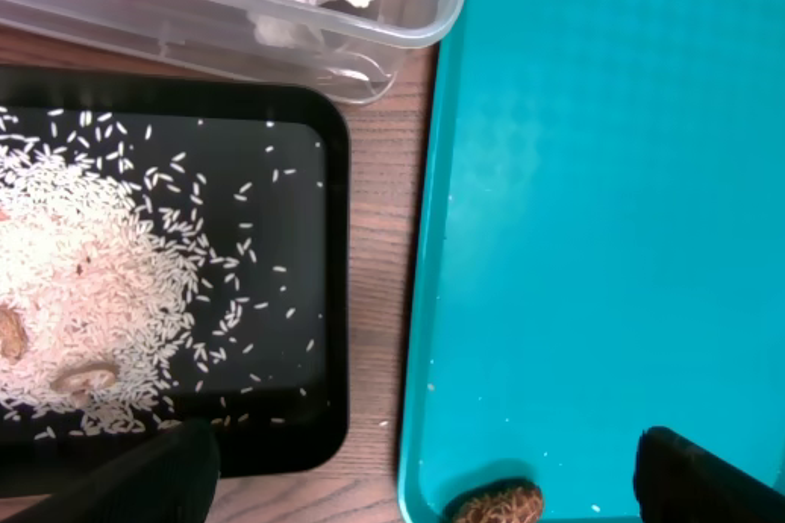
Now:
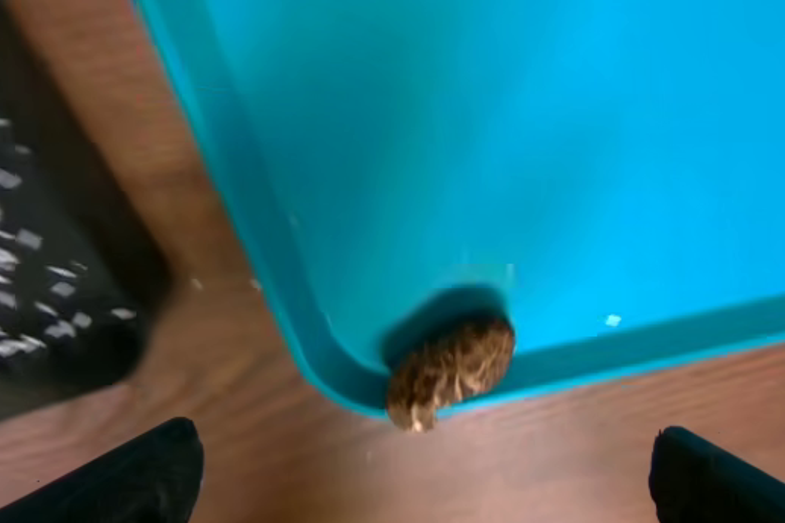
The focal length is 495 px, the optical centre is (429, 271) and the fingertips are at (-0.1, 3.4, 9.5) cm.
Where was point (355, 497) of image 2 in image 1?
out of view
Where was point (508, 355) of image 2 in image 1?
[538, 517]
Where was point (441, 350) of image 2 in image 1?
[500, 501]
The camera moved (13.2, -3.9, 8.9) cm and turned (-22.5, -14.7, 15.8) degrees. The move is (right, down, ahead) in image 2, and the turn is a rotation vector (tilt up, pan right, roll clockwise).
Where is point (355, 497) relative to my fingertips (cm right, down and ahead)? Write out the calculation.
Same point in image 1: out of view, so can't triangulate
Depth ≈ 27.2 cm
Right of the camera ≈ -4.1 cm
Down from the camera ≈ 12.6 cm
Offset = (right, down, depth) - fingertips = (-4.1, 12.6, 27.2) - (-0.1, 3.4, 9.5) = (-4.0, 9.2, 17.7) cm
Between the fingers? no
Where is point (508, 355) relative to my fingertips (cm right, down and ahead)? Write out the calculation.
Same point in image 1: (538, 517)
Lens distortion: small
Without the rotation = (538, 517) rotated by (22.5, 14.7, -15.8) degrees = (703, 264)
Disparity in x = 703 - 508 = 195 px
Pixels from centre = 703 - 429 = 274 px
Depth = (focal length · move right - pixels from centre · move ahead) / disparity = (495 · 13.2 - 274 · 8.9) / 195 = (6534 - 2438.6) / 195 = 4095.4 / 195 = 21.0 cm
Right of the camera = (x - centre x) · depth / focal length = (508 - 429) · 21.0 / 495 = 3.4 cm
Down from the camera = (y - centre y) · depth / focal length = (355 - 271) · 21.0 / 495 = 3.6 cm
Offset = (right, down, depth) - fingertips = (3.4, 3.6, 21.0) - (-0.1, 3.4, 9.5) = (3.5, 0.2, 11.5) cm
Between the fingers? no
